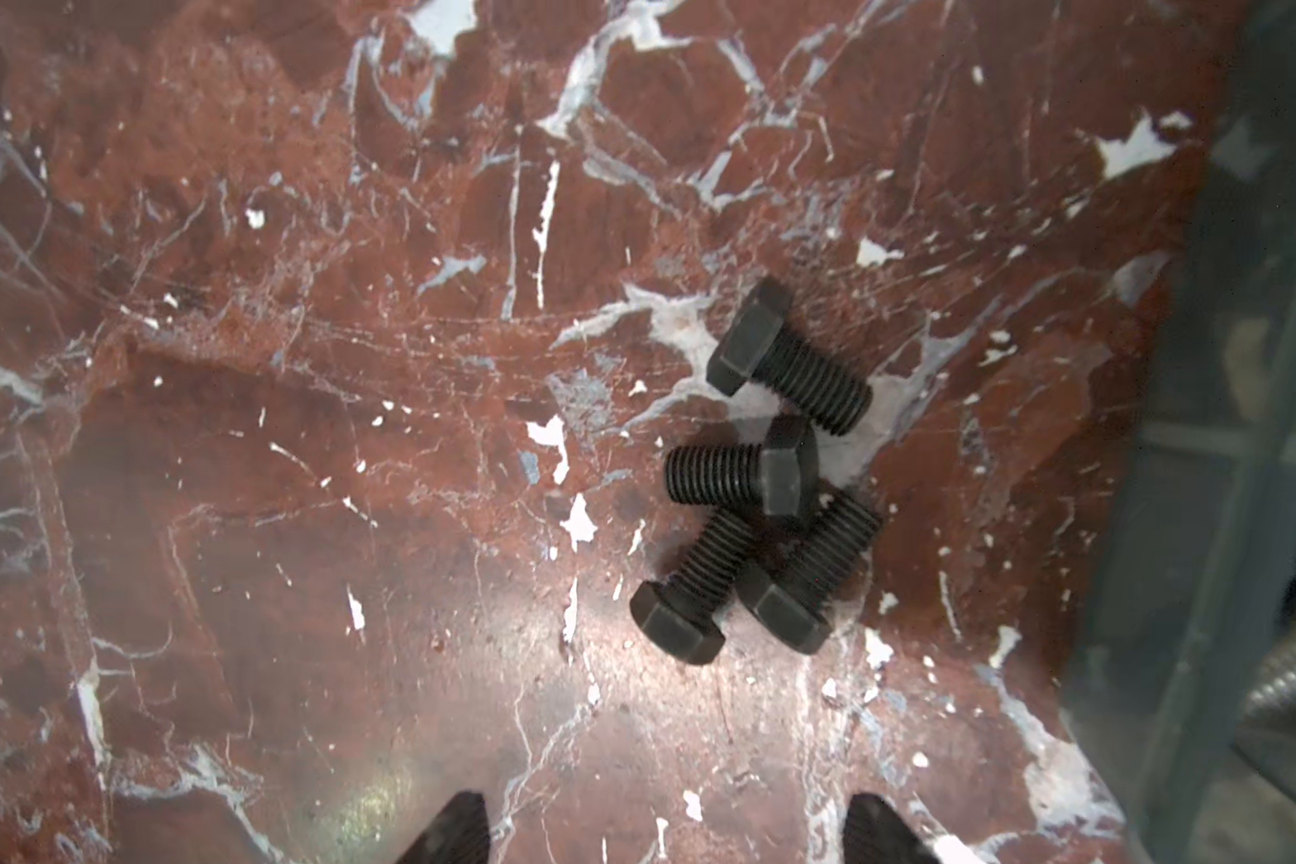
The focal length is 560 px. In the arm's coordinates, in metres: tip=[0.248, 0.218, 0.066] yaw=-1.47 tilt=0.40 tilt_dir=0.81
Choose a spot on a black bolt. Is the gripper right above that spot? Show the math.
Black bolt: pixel (787, 597)
Going straight down, the gripper lands at: (723, 664)
Error right in the picture ≈ 0.017 m
Error up in the picture ≈ 0.025 m
Picture right, in the arm's axes = (cos(yaw), sin(yaw)) = (cos(-1.47), sin(-1.47)) = (0.101, -0.995)
Picture up, in the arm's axes = (-sin(yaw), cos(yaw)) = (0.995, 0.101)
Move = error right · picture right + error up · picture up = 0.017 · (0.101, -0.995) + 0.025 · (0.995, 0.101) = (0.027, -0.014) m
Target = tip + move = (0.248, 0.218) + (0.027, -0.014) = (0.275, 0.204) m
Length of the move = √(0.027² + (-0.014)²) = 0.030 m
Lined up (within 0.02 m)? 0.030 ≥ 0.02, so no
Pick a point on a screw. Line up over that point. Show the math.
Screw: pixel (759, 353)
Going straight down, the gripper lands at: (723, 664)
Error right in the picture ≈ 0.008 m
Error up in the picture ≈ 0.074 m
Picture right, in the arm's axes = (cos(yaw), sin(yaw)) = (cos(-1.47), sin(-1.47)) = (0.101, -0.995)
Picture up, in the arm's axes = (-sin(yaw), cos(yaw)) = (0.995, 0.101)
Move = error right · picture right + error up · picture up = 0.008 · (0.101, -0.995) + 0.074 · (0.995, 0.101) = (0.074, 0.000) m
Target = tip + move = (0.248, 0.218) + (0.074, 0.000) = (0.322, 0.218) m
Length of the move = √(0.074² + 0.000²) = 0.074 m
Lined up to begin with (within 0.02 m)? 0.074 ≥ 0.02, so no
